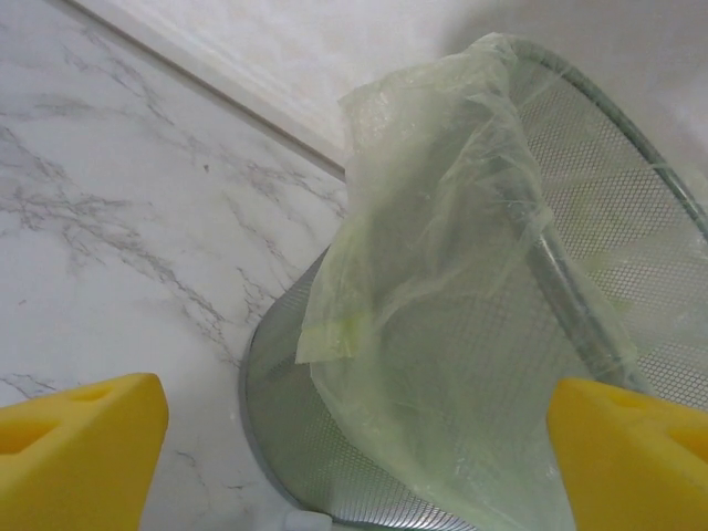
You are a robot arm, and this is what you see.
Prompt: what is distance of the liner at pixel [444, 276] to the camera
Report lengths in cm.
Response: That's 13.9 centimetres.

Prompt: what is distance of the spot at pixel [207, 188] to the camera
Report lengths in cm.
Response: That's 41.8 centimetres.

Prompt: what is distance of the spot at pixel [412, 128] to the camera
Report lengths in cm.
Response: That's 14.9 centimetres.

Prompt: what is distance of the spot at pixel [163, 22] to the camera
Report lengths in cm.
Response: That's 45.2 centimetres.

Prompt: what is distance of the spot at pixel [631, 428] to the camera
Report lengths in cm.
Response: That's 6.9 centimetres.

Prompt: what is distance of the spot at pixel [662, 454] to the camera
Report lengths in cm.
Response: That's 6.2 centimetres.

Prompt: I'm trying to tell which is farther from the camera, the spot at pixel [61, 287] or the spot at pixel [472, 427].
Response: The spot at pixel [61, 287], by depth.

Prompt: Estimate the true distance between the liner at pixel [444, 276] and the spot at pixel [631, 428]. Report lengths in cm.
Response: About 7.6 centimetres apart.

